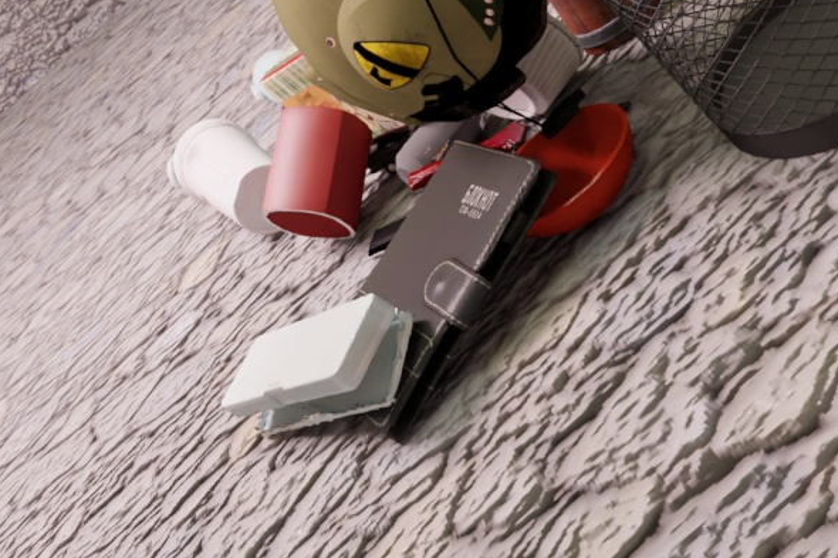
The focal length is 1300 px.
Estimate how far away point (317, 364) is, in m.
0.888
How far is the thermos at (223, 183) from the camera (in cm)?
136.4
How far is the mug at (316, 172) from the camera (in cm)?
116.8
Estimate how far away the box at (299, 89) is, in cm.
118.8
